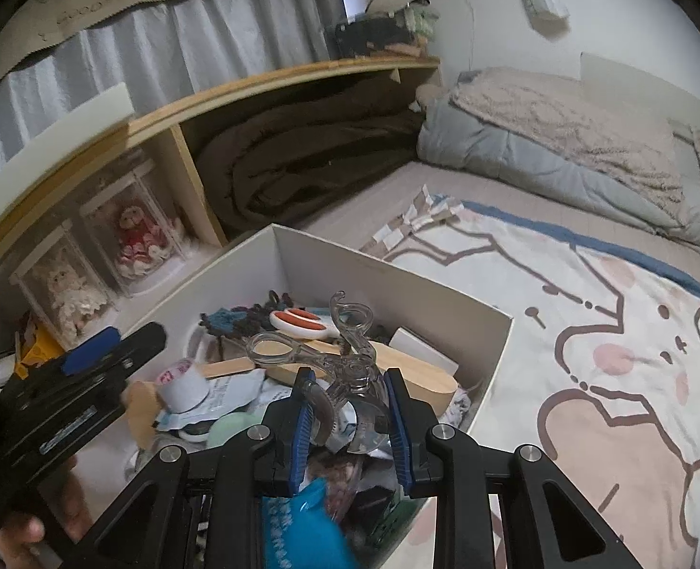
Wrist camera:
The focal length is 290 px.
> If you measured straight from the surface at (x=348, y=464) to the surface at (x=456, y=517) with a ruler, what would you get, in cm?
About 14.7 centimeters
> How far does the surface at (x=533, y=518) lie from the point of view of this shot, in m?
About 0.039 meters
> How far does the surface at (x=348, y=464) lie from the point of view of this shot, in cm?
About 17.0 centimeters
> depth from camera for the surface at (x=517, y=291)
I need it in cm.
About 34.8 centimeters
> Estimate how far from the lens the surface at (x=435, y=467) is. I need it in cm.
About 6.5 centimeters
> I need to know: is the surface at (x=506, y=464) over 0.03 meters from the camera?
Yes
